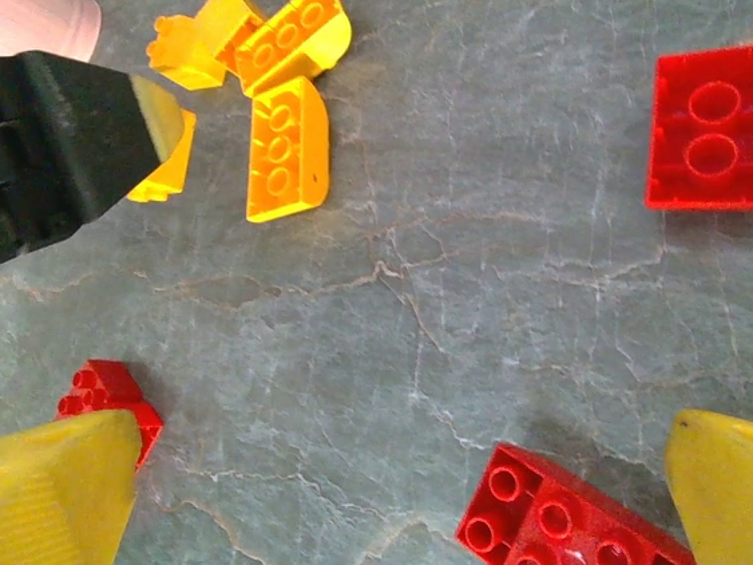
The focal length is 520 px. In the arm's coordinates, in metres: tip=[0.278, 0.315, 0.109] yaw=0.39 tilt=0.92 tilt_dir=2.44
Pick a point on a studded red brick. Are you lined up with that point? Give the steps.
Studded red brick: at (565, 520)
Going straight down, the gripper lands at: (551, 428)
Offset right in the image ≈ 0.007 m
Offset up in the image ≈ -0.023 m
Image right, in the arm's axes = (cos(yaw), sin(yaw)) = (cos(0.39), sin(0.39)) = (0.925, 0.380)
Image up, in the arm's axes = (-sin(yaw), cos(yaw)) = (-0.380, 0.925)
Move = offset right × image right + offset up × image up = 0.007 × (0.925, 0.380) + (-0.023) × (-0.380, 0.925) = (0.015, -0.019) m
Goal = tip + move = (0.278, 0.315) + (0.015, -0.019) = (0.293, 0.296) m
Length of the move = √(0.015² + (-0.019)²) = 0.024 m
Lined up (within 0.02 m)? 0.024 ≥ 0.02, so no
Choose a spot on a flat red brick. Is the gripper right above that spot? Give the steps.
Flat red brick: at (716, 127)
Going straight down, the gripper lands at: (551, 428)
Offset right in the image ≈ 0.061 m
Offset up in the image ≈ 0.080 m
Image right, in the arm's axes = (cos(yaw), sin(yaw)) = (cos(0.39), sin(0.39)) = (0.925, 0.380)
Image up, in the arm's axes = (-sin(yaw), cos(yaw)) = (-0.380, 0.925)
Move = offset right × image right + offset up × image up = 0.061 × (0.925, 0.380) + 0.080 × (-0.380, 0.925) = (0.026, 0.097) m
Goal = tip + move = (0.278, 0.315) + (0.026, 0.097) = (0.304, 0.412) m
Length of the move = √(0.026² + 0.097²) = 0.100 m
Lined up (within 0.02 m)? 0.100 ≥ 0.02, so no
